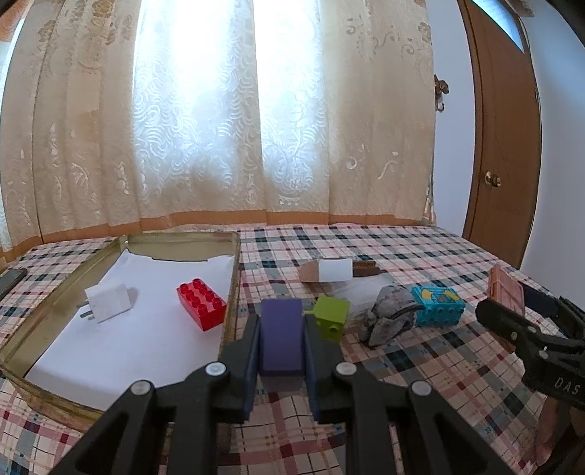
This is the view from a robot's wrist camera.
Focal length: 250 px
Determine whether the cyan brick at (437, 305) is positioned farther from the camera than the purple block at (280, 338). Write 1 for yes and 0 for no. 1
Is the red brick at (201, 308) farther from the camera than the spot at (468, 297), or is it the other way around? spot at (468, 297)
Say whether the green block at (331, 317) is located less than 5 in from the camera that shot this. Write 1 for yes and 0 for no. 0
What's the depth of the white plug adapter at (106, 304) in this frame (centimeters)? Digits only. 19.8
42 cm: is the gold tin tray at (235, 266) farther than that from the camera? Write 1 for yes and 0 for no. 0
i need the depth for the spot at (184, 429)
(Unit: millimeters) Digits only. 43
